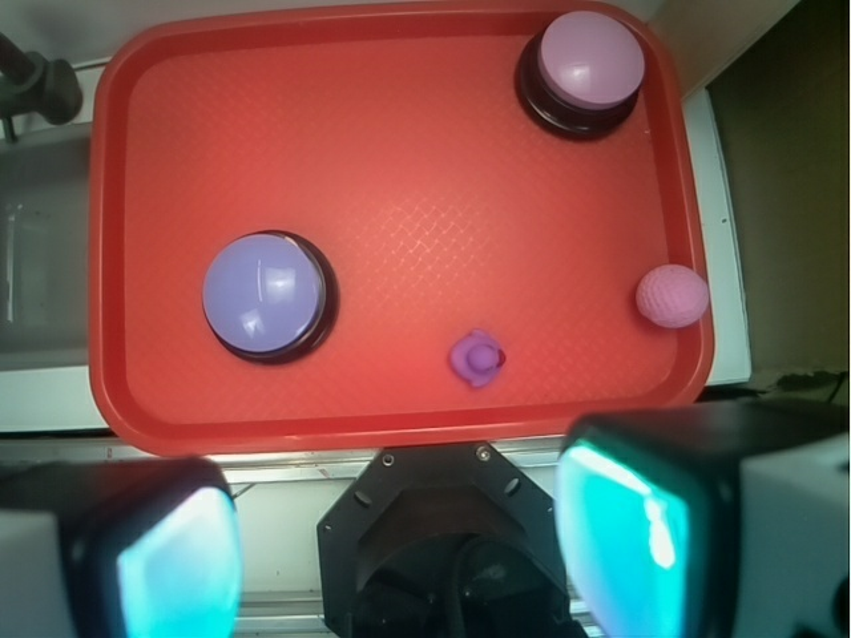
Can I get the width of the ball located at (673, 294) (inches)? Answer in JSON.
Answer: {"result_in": 1.7}
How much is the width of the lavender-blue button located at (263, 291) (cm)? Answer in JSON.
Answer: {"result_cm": 7.0}
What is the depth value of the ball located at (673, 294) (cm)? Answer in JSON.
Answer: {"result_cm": 25.6}
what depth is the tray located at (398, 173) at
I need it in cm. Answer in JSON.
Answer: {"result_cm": 29.6}
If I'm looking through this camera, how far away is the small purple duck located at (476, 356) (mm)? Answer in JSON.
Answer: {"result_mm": 264}
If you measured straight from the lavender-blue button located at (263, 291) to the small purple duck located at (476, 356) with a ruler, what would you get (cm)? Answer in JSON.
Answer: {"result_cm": 13.0}
